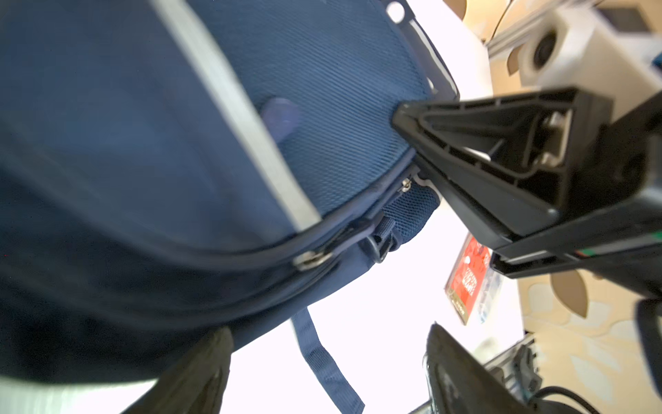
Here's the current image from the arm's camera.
<question>Is the gripper going to be short of the strap at (341, 393) even after moving 100 millimetres in the direction it points?</question>
<answer>no</answer>
<question>Tell me the horizontal and vertical moves to align the end effector with the strap at (341, 393). Measure in millimetres.</question>
<answer>11 right; 182 down</answer>
